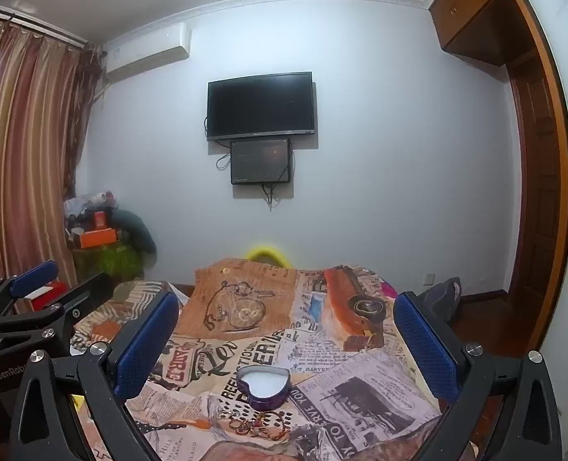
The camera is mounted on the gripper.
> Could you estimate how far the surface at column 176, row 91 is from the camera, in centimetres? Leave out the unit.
161.4
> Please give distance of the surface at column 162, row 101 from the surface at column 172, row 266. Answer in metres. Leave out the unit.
1.303
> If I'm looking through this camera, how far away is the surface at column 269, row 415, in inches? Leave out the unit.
13.5
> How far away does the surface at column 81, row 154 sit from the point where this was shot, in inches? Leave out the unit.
67.5
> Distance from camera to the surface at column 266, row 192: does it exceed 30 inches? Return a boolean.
true
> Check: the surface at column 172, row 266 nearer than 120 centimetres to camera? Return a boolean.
false
